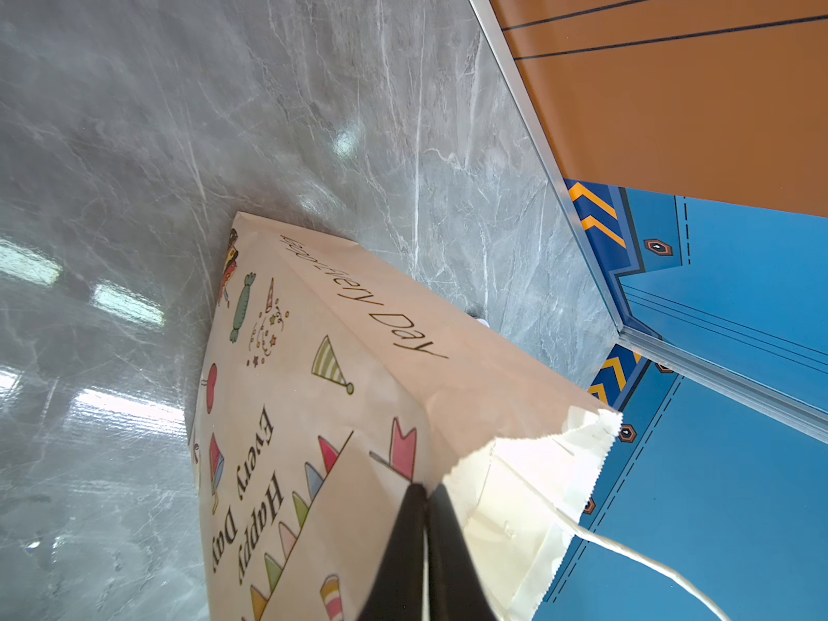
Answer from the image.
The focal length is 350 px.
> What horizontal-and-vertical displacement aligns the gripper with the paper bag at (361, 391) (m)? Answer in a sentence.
In the wrist camera view, aligning the jaws with the paper bag takes a move of 0.022 meters left and 0.014 meters up.
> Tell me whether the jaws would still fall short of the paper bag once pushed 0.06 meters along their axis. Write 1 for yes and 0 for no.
0
